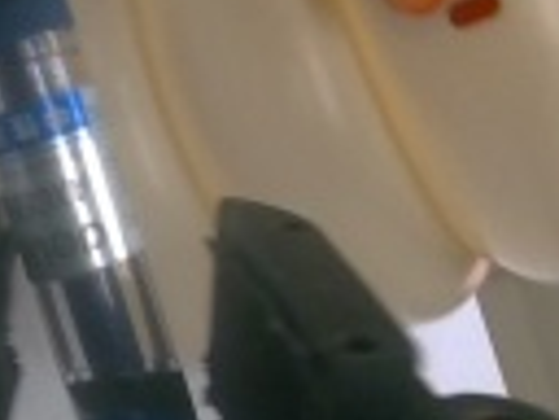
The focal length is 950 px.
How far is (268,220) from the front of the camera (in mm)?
98

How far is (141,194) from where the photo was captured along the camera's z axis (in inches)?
6.09

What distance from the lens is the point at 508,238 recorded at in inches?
6.12

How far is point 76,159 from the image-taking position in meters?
0.076

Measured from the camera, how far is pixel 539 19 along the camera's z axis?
13.3 cm

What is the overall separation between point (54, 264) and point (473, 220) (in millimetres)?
90

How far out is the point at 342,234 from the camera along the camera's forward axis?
0.503 feet

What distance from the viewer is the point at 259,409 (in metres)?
0.085

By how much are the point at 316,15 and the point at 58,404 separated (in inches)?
3.02

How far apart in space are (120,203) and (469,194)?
0.081m

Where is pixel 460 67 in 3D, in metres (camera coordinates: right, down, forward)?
(0.023, -0.019, 0.136)

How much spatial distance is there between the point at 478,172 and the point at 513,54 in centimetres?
1.8

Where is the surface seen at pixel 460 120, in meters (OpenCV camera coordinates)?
(0.023, -0.012, 0.140)

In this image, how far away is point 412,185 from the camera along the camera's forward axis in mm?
151

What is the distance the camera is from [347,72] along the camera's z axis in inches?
5.66

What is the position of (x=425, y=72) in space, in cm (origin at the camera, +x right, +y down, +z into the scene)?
(1.9, -1.9, 13.8)
